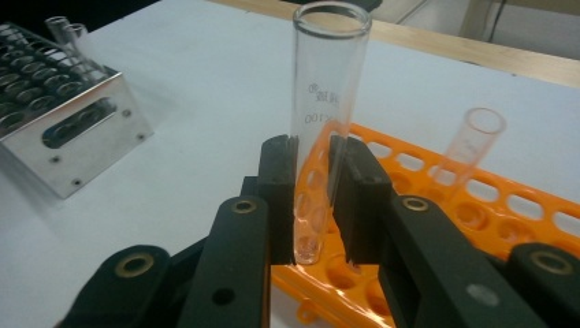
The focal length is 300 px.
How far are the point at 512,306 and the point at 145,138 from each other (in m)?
0.325

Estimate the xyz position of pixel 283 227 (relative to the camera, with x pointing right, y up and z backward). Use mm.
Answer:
(-2, -17, -80)

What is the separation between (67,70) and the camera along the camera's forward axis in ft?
0.880

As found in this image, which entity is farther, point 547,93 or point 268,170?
point 547,93

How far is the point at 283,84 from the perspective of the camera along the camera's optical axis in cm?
35.4

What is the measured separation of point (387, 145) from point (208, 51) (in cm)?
32.1

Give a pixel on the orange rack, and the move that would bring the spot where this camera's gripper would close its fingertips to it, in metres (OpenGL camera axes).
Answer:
[520, 205], offset (0.134, -0.020, -0.070)

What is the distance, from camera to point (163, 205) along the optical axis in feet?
0.826

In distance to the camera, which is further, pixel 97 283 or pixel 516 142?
pixel 516 142

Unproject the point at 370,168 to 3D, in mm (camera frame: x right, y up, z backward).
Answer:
(22, -1, -82)

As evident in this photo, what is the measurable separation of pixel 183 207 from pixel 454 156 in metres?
0.203

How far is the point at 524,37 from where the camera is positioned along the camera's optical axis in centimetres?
147.7

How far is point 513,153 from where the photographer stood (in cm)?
25.3

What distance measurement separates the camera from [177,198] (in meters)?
0.256

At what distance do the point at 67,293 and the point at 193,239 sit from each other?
3.62 inches

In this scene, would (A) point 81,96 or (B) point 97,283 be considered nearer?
(B) point 97,283

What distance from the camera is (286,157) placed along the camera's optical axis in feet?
0.288

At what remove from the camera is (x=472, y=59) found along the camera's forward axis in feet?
1.276

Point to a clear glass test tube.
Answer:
[328, 82]
